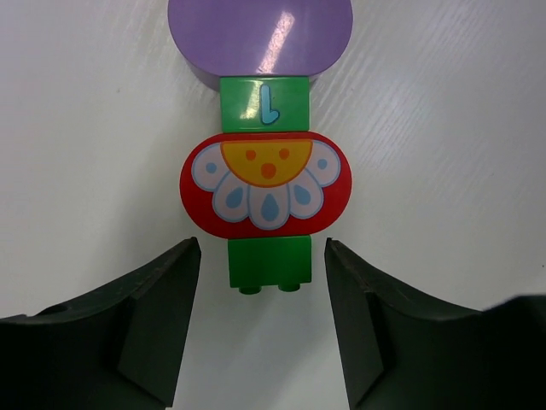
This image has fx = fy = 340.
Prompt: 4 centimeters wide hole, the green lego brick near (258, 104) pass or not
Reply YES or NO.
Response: YES.

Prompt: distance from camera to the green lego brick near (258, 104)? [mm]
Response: Approx. 117 millimeters.

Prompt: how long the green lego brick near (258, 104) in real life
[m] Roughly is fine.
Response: Approx. 0.03 meters.

